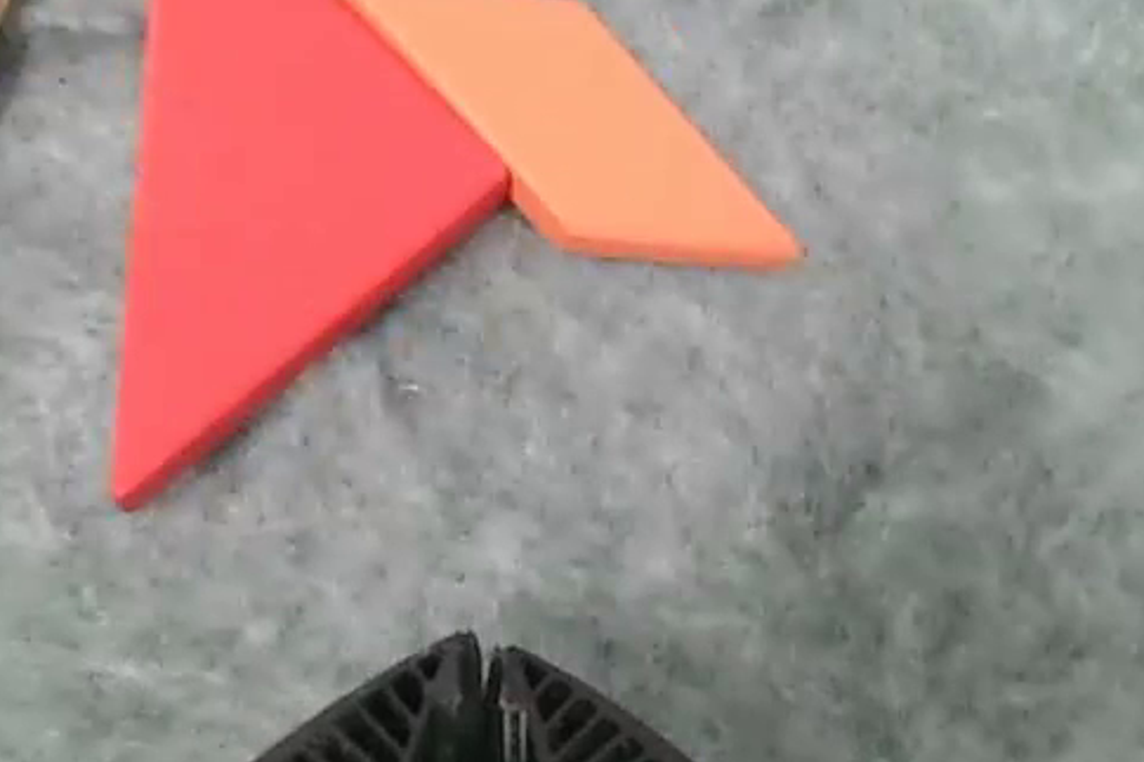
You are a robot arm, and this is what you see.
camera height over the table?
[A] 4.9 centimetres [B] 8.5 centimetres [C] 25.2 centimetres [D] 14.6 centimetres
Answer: D
